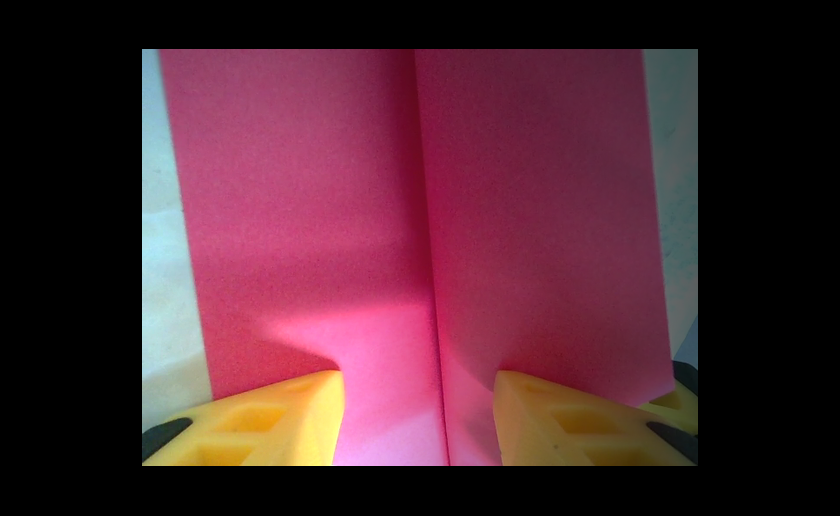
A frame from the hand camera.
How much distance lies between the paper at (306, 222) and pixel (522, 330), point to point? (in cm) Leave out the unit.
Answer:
5.5
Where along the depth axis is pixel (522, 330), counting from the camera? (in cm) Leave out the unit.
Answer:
8.1
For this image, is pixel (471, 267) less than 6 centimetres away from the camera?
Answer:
no
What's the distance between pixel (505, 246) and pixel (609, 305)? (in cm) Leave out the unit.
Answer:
2.6
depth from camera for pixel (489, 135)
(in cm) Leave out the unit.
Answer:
7.2
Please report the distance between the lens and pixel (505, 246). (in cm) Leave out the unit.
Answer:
7.8
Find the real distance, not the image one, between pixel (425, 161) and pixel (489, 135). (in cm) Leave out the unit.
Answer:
1.7
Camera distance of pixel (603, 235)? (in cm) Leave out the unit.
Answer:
7.1
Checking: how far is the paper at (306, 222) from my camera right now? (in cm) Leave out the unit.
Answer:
6.9
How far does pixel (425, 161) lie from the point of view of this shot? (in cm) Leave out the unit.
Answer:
8.3
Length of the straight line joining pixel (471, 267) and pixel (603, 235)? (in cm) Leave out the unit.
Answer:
2.9
